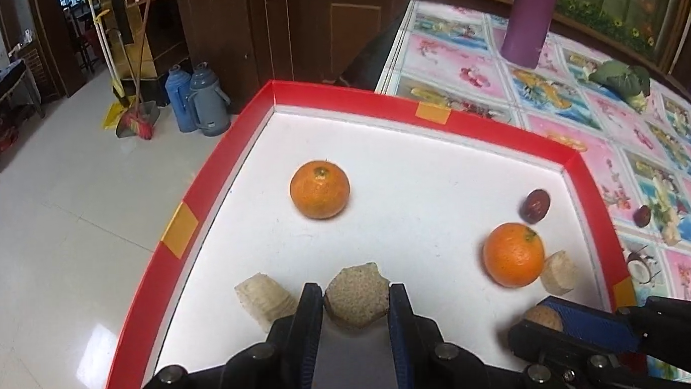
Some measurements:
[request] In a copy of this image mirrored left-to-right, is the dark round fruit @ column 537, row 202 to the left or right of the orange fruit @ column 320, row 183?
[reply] Left
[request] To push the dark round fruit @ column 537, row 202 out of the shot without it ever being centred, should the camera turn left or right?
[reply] Left
